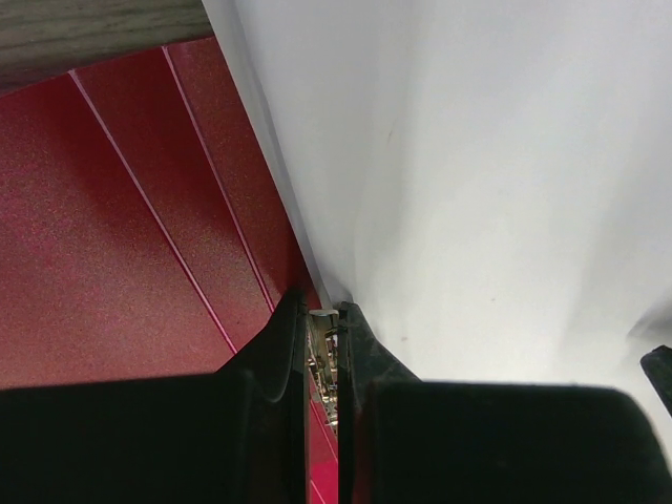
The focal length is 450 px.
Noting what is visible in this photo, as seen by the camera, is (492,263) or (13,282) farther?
(492,263)

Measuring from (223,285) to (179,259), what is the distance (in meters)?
0.016

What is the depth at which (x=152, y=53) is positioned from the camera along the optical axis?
0.299ft

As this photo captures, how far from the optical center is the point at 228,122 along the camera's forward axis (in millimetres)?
103

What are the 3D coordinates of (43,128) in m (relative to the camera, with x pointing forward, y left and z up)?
(0.096, 0.063, 0.026)

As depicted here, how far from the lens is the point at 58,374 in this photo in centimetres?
14.6

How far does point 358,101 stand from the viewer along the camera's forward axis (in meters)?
0.103

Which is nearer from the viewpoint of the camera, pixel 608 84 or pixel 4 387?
pixel 4 387

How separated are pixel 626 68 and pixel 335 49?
69 millimetres

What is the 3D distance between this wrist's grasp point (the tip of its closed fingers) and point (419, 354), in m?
0.051

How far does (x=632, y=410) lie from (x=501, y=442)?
0.42 inches

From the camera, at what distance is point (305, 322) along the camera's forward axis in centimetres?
12.3

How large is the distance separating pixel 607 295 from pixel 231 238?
137mm

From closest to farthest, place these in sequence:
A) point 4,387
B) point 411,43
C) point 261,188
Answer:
point 4,387
point 411,43
point 261,188

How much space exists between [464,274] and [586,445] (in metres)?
0.121

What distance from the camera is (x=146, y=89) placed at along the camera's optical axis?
96mm

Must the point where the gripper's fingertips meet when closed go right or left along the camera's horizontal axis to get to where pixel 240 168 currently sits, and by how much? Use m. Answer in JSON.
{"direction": "left", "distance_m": 0.021}

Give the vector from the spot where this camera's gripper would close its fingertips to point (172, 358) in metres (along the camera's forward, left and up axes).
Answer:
(0.004, 0.053, -0.017)

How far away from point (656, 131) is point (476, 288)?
2.69 inches

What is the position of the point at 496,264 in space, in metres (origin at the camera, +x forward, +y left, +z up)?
(0.148, -0.052, -0.004)

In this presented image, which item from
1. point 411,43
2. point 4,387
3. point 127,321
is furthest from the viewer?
point 127,321

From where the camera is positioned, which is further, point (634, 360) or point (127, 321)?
point (634, 360)

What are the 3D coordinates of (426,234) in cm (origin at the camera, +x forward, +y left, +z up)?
(13.5, -2.7, 0.5)

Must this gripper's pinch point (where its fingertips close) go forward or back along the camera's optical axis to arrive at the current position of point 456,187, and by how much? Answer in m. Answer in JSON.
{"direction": "back", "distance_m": 0.025}

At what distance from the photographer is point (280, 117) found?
10.4cm

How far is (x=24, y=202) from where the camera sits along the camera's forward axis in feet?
0.349

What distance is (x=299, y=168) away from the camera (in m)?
0.114
